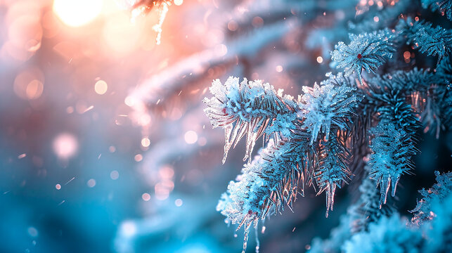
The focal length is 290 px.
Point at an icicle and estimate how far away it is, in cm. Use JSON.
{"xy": [384, 190], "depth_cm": 24.2}
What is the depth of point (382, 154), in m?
0.235
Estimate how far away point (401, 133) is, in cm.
23.7
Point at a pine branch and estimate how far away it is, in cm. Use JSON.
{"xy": [249, 112], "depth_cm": 21.7}
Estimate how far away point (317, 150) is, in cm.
24.8
